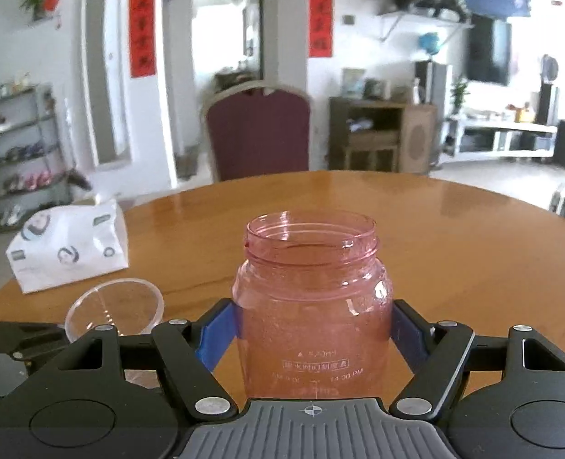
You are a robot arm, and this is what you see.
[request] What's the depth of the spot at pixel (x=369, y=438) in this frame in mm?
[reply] 50 mm
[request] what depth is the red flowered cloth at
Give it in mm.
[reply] The camera can't see the red flowered cloth from here.
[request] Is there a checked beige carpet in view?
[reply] nope
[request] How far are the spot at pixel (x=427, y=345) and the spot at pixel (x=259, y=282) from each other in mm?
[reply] 56 mm
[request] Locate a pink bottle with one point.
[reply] (x=312, y=307)
